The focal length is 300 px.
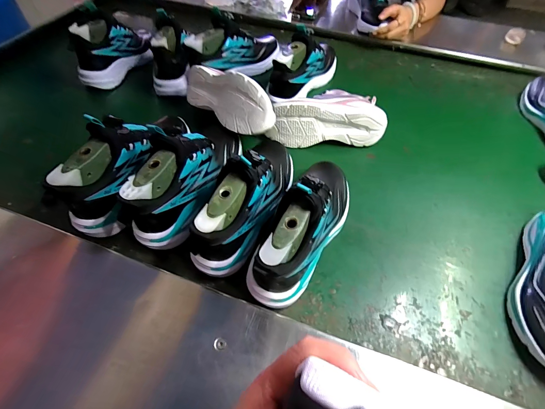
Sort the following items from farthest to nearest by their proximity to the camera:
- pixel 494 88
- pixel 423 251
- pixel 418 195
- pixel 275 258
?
pixel 494 88, pixel 418 195, pixel 423 251, pixel 275 258

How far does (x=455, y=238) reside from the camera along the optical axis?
49.4 cm

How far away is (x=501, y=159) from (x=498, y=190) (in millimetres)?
76

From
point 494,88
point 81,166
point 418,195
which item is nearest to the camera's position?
point 81,166

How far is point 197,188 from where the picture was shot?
0.464 metres

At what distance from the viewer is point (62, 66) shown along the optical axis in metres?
0.915

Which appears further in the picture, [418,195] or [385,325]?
[418,195]

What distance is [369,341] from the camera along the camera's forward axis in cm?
39.3

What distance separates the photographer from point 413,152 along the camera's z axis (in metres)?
0.603

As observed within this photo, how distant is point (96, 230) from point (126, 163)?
111 millimetres

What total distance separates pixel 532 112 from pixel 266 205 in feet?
2.071

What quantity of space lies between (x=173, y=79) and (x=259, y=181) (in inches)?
15.60

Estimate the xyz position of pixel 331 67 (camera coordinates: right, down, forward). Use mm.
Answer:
(142, -331, 720)

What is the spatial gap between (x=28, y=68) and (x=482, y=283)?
3.944ft

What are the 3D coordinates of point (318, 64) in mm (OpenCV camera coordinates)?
(101, -305, 647)

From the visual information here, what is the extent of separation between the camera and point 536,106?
63.6 cm

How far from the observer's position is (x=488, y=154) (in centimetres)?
59.5

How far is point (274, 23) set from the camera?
2.828 feet

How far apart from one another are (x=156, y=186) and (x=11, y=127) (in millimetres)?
870

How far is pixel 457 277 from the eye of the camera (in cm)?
45.0

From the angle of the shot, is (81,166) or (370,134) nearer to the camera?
(81,166)

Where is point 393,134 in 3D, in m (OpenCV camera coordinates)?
(0.251, -0.145, 0.618)
